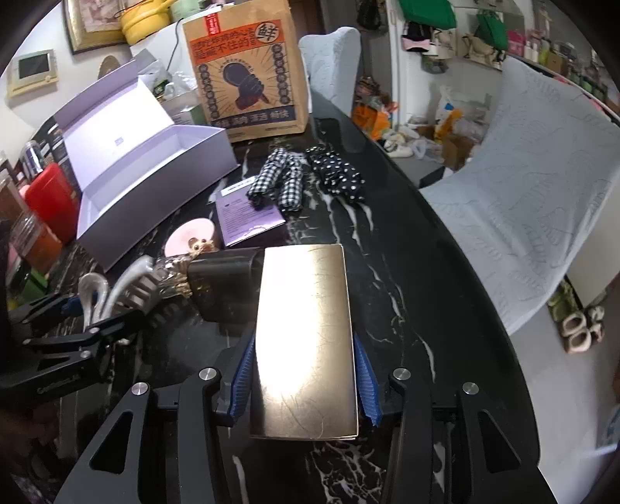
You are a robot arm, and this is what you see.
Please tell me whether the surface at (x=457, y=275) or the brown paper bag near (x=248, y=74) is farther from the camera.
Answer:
brown paper bag near (x=248, y=74)
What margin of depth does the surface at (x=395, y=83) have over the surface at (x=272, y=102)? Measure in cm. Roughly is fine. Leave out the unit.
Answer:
111
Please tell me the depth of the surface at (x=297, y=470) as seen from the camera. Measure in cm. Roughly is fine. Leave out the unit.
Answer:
9
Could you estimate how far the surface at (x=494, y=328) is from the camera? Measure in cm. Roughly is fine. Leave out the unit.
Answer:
12
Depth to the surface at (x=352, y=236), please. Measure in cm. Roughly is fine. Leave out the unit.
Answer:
19
